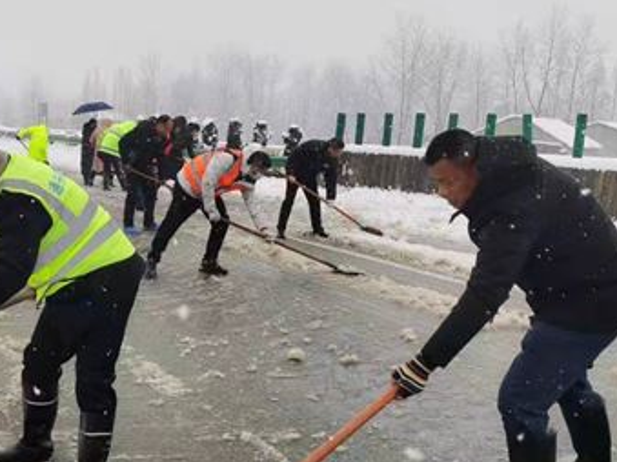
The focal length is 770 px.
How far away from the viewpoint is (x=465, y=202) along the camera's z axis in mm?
3224

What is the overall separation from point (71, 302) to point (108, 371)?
1.15 feet

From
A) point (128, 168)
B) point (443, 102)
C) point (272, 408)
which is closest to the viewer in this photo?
point (272, 408)

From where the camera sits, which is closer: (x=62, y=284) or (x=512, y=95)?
(x=62, y=284)

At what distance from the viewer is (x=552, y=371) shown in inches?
132

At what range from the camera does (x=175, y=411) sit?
4647 mm

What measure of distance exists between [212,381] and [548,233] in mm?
2748

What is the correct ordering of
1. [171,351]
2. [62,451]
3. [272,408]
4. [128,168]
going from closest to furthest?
1. [62,451]
2. [272,408]
3. [171,351]
4. [128,168]

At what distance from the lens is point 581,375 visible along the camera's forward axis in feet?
11.9

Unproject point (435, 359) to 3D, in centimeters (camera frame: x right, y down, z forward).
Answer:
(51, 52, 313)

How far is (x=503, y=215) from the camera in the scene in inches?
123

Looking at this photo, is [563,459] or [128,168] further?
[128,168]

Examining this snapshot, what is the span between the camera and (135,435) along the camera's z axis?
14.0ft

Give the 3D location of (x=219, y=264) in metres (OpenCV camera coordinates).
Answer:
(-1.08, 0.41, 9.17)

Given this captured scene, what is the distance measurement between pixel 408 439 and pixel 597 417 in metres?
1.09

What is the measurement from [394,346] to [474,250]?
576 cm

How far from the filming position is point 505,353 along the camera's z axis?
20.6ft

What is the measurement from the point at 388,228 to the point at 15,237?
35.8 feet

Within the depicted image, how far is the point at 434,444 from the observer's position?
440 cm

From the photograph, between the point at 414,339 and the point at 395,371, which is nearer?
the point at 395,371

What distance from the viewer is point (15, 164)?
126 inches

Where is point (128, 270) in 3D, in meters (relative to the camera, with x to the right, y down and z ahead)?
(-0.82, 0.18, 3.43)

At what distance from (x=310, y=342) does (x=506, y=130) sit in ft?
139
